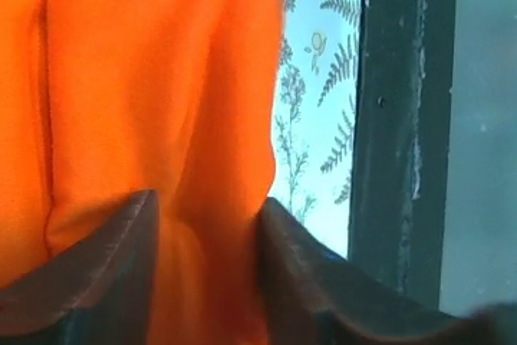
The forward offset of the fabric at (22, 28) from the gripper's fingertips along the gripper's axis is 0.025 metres.
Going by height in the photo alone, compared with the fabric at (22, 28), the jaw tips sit lower.
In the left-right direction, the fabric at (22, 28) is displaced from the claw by 0.044 metres to the left.
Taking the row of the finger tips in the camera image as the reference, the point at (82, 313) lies below it.
